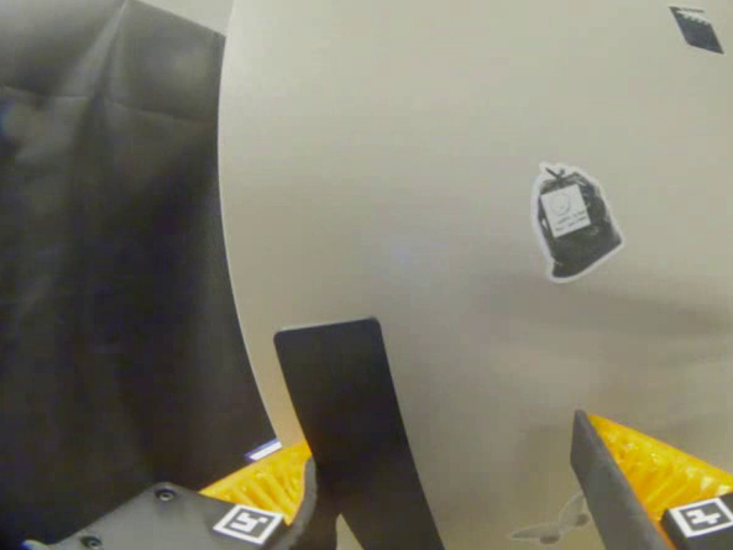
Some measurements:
Depth of pixel x=291, y=72 from the viewer (millimeters)? -> 147
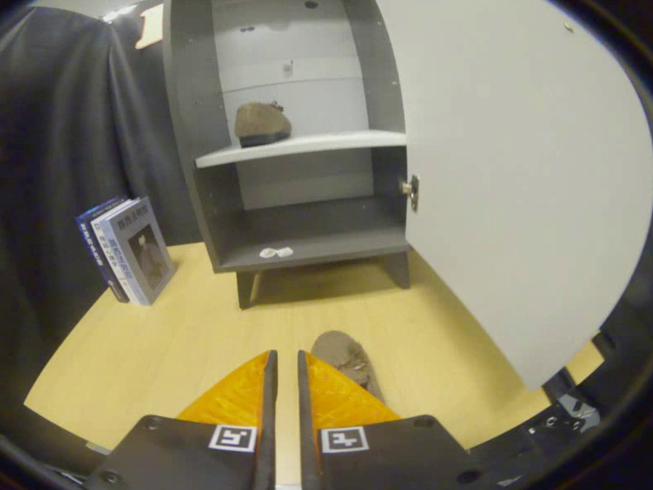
Depth of pixel x=181, y=126 from the viewer (millimeters)? -> 301
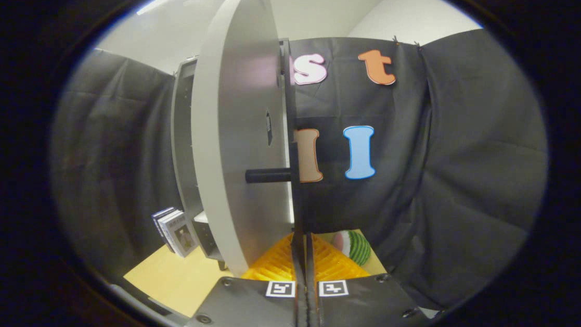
Depth of pixel x=349, y=76 from the viewer (millimeters)? -> 769
